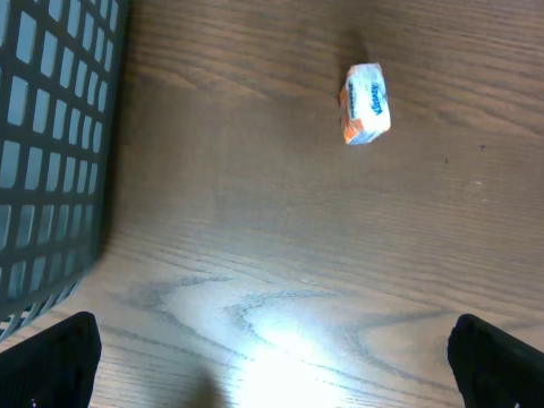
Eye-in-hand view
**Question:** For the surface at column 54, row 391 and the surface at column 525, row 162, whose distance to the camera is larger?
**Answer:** surface at column 525, row 162

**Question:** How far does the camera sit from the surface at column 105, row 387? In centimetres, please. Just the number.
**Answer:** 37.0

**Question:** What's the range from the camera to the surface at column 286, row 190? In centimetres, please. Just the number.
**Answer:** 36.7

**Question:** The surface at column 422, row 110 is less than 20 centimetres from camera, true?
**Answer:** no

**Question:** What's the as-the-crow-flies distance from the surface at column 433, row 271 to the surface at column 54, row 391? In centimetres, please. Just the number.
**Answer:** 34.7

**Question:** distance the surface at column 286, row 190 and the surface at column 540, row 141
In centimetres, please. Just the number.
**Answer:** 25.4

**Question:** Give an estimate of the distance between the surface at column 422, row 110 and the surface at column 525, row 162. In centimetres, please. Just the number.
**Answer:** 11.3

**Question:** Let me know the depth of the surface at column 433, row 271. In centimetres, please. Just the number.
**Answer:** 36.0

